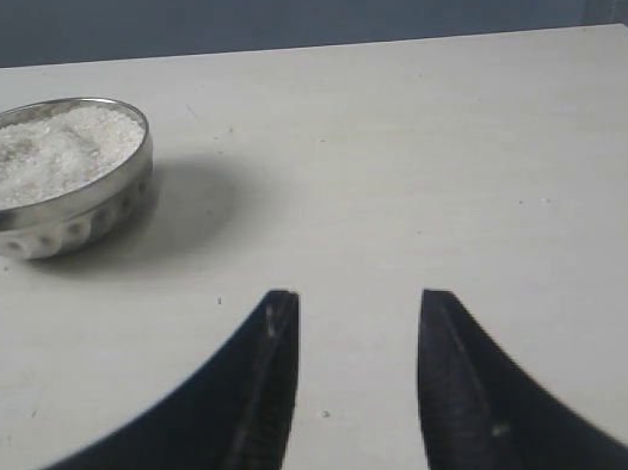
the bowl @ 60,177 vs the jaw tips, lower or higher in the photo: higher
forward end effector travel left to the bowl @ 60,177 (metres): 0.252
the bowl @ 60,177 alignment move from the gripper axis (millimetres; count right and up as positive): [-189, -61]
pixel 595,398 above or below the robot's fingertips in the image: below
